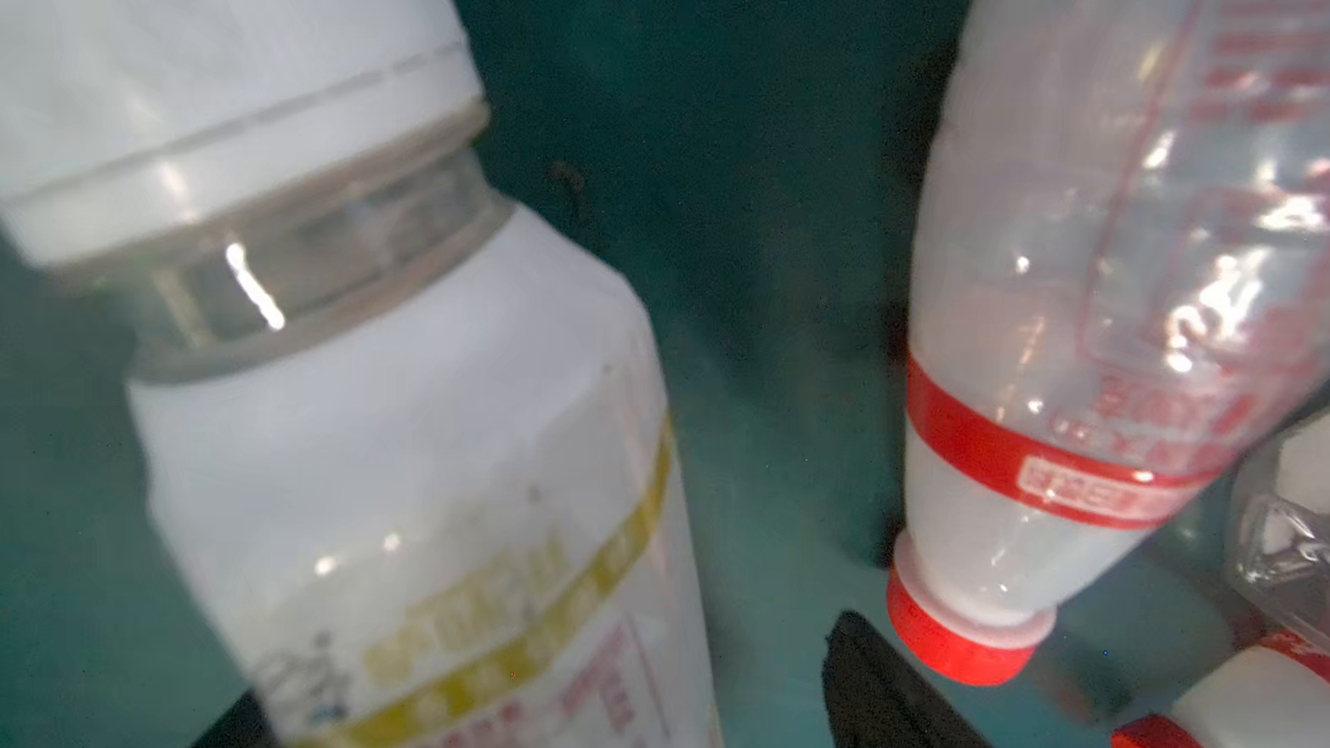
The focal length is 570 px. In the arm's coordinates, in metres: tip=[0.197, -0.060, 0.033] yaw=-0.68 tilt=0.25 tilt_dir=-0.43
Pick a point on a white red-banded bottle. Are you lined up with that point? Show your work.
White red-banded bottle: pixel (1166, 235)
Where the gripper would land: (548, 513)
Gap right in the image ≈ 0.061 m
Gap up in the image ≈ 0.066 m
Image right, in the arm's axes = (cos(yaw), sin(yaw)) = (cos(-0.68), sin(-0.68)) = (0.778, -0.629)
Image up, in the arm's axes = (-sin(yaw), cos(yaw)) = (0.629, 0.778)
Move = gap right * image right + gap up * image up = 0.061 * (0.778, -0.629) + 0.066 * (0.629, 0.778) = (0.089, 0.013) m
New position = tip + move = (0.197, -0.060) + (0.089, 0.013) = (0.286, -0.047) m
Distance to move = sqrt(0.089^2 + 0.013^2) = 0.090 m
Lined up (within 0.02 m)? 0.090 >= 0.02, so no
